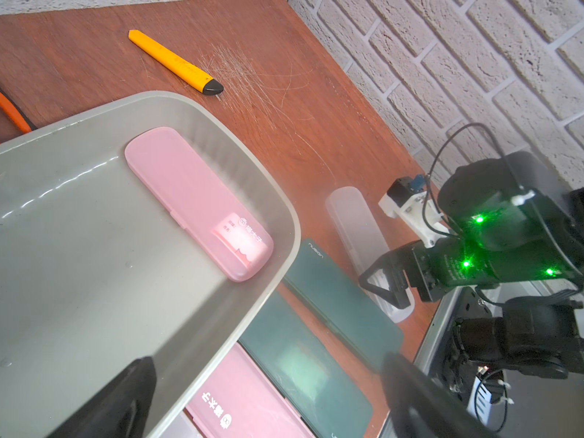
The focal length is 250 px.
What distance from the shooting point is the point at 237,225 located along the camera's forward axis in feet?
0.996

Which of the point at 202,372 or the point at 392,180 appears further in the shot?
the point at 392,180

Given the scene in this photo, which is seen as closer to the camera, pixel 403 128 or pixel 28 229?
pixel 28 229

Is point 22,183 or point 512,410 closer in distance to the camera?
point 22,183

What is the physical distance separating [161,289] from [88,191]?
0.133 meters

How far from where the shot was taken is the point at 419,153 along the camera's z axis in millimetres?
639

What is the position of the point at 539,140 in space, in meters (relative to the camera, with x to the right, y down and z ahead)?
(0.463, -0.138, 0.508)

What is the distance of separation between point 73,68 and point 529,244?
1.797 feet

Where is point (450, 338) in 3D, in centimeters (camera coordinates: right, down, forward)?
(25.4, 18.1, 41.5)

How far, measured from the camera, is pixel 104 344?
218mm

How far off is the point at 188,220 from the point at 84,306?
12.8cm

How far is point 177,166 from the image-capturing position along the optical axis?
297mm

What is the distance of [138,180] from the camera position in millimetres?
284

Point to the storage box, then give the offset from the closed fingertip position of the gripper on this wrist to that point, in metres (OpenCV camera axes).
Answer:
(59, 246), offset (-0.228, -0.027, 0.134)

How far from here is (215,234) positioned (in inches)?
11.35

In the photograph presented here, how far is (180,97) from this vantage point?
0.293m

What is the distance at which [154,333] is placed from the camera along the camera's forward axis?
0.239 metres

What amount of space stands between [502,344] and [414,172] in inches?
13.06
